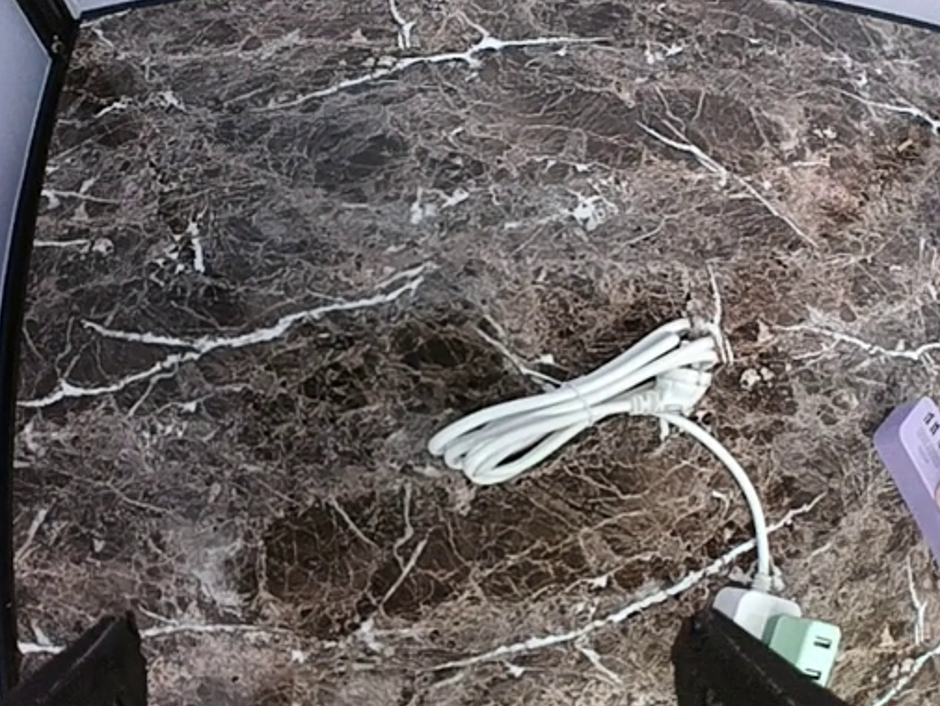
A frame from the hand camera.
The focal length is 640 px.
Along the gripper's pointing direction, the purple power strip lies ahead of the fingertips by 21.2 cm.
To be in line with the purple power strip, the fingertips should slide 35.1 cm right.
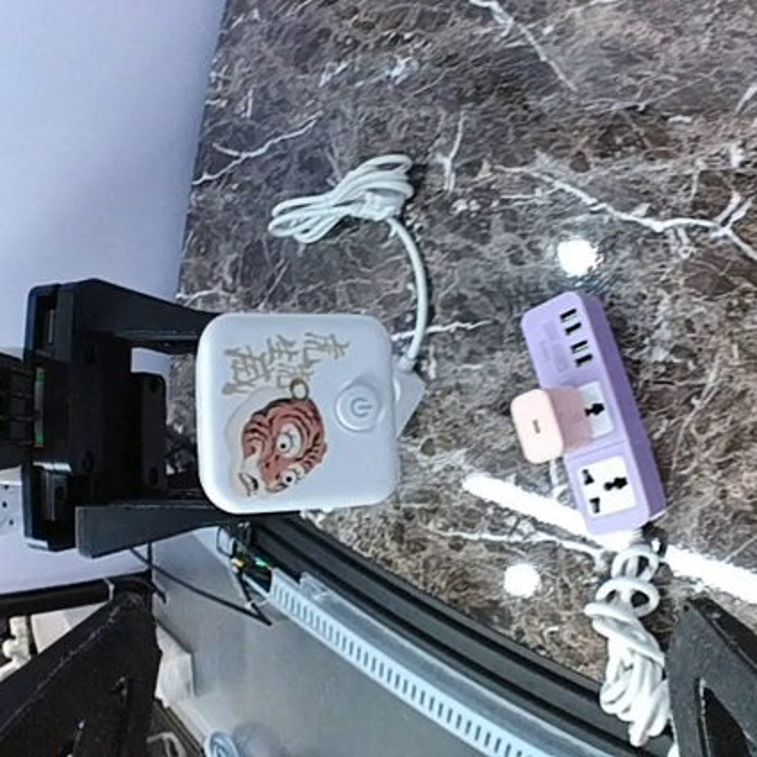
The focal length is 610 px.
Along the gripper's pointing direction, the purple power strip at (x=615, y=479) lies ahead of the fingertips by 22.6 cm.
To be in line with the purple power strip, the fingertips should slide 12.5 cm right.
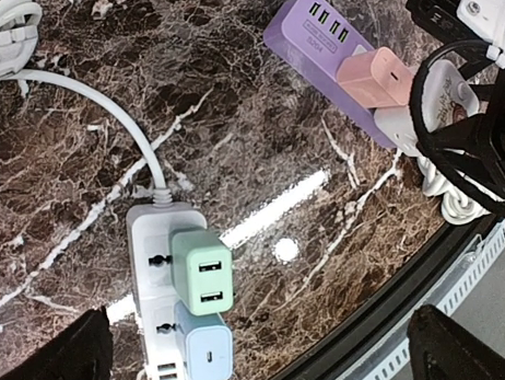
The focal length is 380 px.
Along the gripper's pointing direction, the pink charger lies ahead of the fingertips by 17.6 cm.
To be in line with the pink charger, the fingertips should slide 7.5 cm right.
